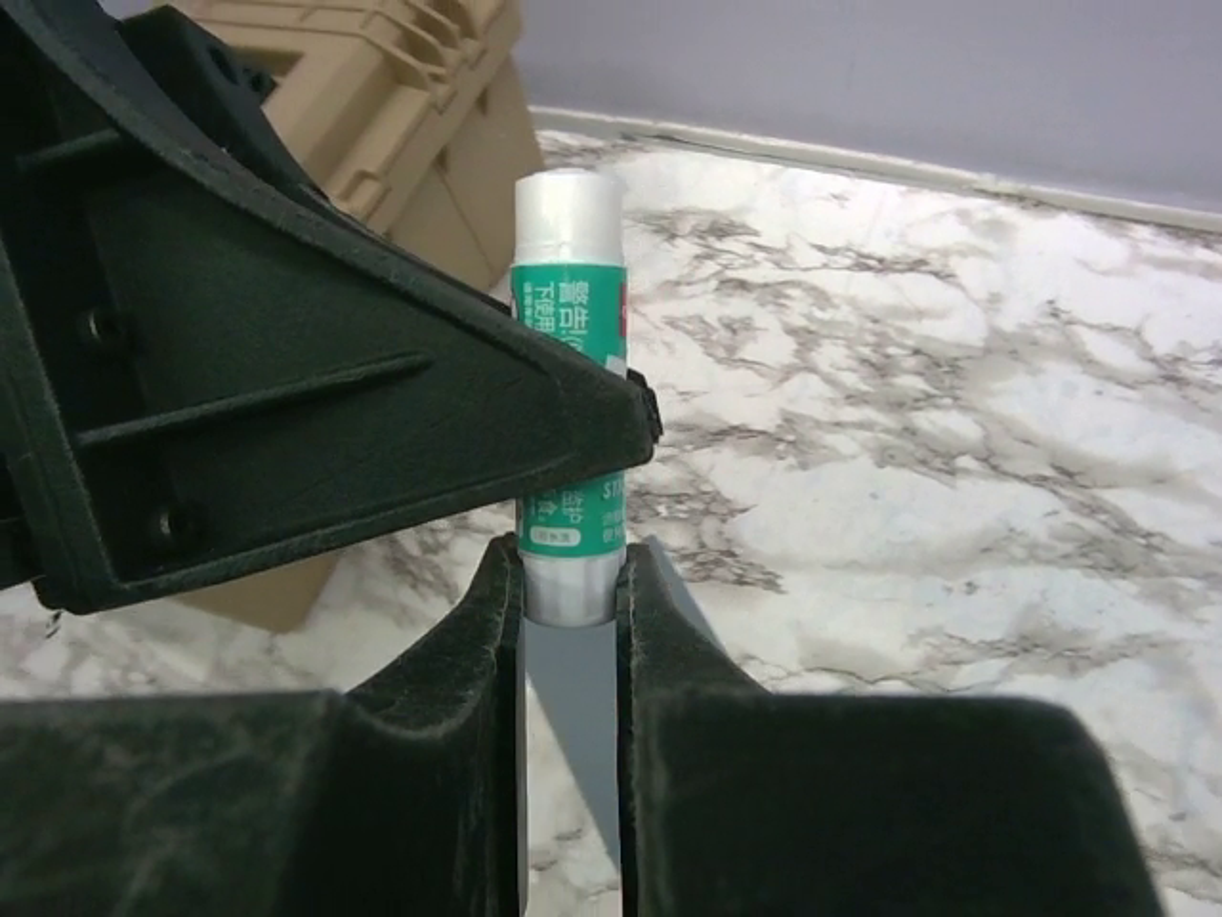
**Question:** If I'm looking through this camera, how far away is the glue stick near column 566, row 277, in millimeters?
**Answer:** Looks like 118mm.

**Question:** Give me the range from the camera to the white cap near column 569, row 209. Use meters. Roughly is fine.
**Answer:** Around 0.12m.

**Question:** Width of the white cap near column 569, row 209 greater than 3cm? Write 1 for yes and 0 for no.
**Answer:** 0

